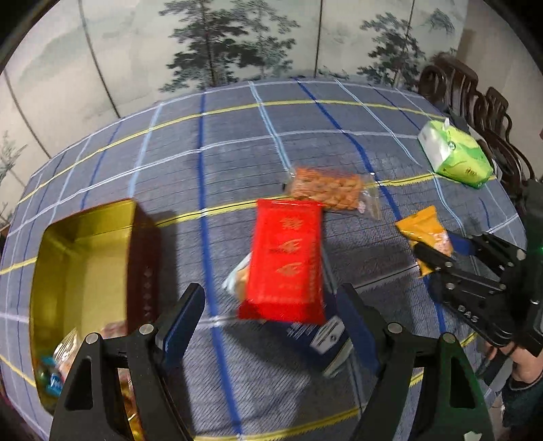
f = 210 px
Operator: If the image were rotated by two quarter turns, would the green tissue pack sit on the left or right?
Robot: left
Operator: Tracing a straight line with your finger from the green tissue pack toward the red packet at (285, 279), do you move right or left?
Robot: left
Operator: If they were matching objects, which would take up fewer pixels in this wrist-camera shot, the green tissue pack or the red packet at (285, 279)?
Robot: the green tissue pack
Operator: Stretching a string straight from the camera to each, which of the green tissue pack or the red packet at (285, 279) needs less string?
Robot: the red packet
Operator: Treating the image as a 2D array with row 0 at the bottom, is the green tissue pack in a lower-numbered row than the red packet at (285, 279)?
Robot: no
